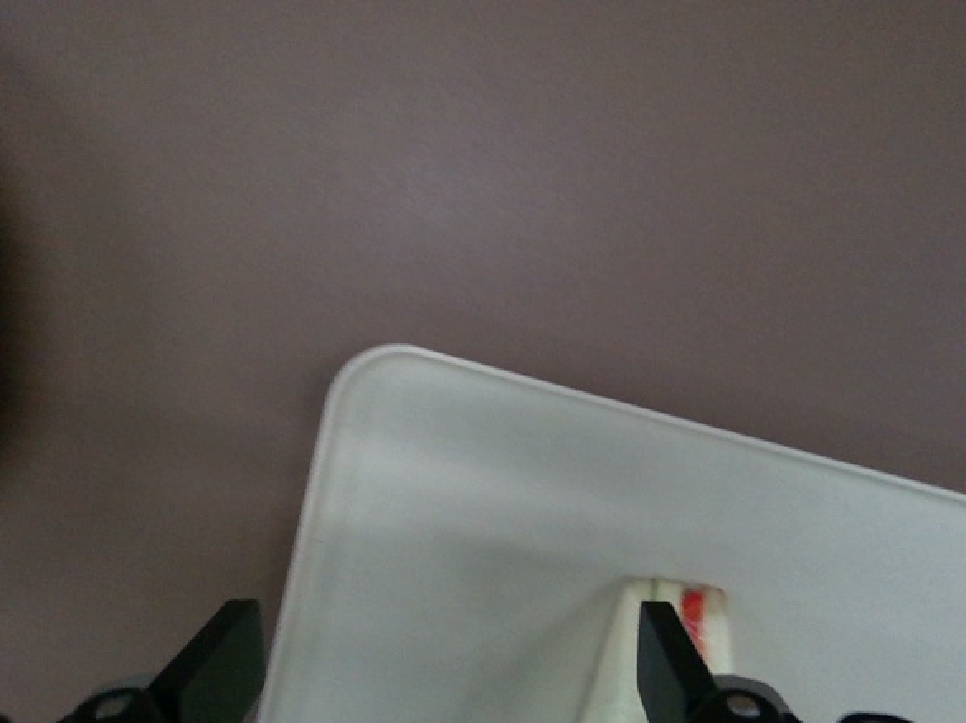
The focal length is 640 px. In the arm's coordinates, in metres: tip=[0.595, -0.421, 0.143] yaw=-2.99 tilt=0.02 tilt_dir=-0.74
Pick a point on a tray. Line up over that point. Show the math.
Tray: pixel (468, 497)
Going straight down, the gripper lands at: (478, 472)
Offset right in the image: about -0.006 m
Offset up in the image: about -0.012 m
Image right, in the arm's axes = (cos(yaw), sin(yaw)) = (cos(-2.99), sin(-2.99)) = (-0.989, -0.151)
Image up, in the arm's axes = (-sin(yaw), cos(yaw)) = (0.151, -0.989)
Move = offset right * image right + offset up * image up = -0.006 * (-0.989, -0.151) + (-0.012) * (0.151, -0.989) = (0.004, 0.013) m
Target = tip + move = (0.595, -0.421) + (0.004, 0.013) = (0.599, -0.408) m
Distance to move = sqrt(0.004^2 + 0.013^2) = 0.014 m
Lined up already (within 0.02 m)? 0.014 < 0.02, so yes
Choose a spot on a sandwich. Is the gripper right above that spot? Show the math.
Sandwich: pixel (606, 702)
Going straight down, the gripper lands at: (478, 472)
Offset right in the image: about 0.062 m
Offset up in the image: about -0.120 m
Image right, in the arm's axes = (cos(yaw), sin(yaw)) = (cos(-2.99), sin(-2.99)) = (-0.989, -0.151)
Image up, in the arm's axes = (-sin(yaw), cos(yaw)) = (0.151, -0.989)
Move = offset right * image right + offset up * image up = 0.062 * (-0.989, -0.151) + (-0.120) * (0.151, -0.989) = (-0.079, 0.109) m
Target = tip + move = (0.595, -0.421) + (-0.079, 0.109) = (0.516, -0.312) m
Distance to move = sqrt((-0.079)^2 + 0.109^2) = 0.135 m
Lined up (within 0.02 m)? 0.135 >= 0.02, so no
